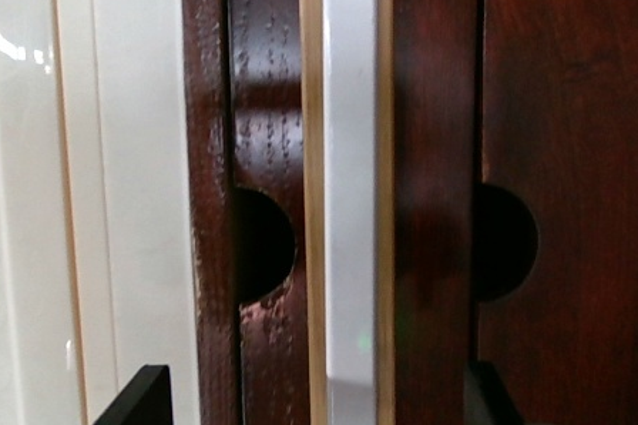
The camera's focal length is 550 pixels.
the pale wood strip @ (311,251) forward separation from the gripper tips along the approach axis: 0.9 inches
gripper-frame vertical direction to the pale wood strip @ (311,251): Up
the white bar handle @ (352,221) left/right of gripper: Right
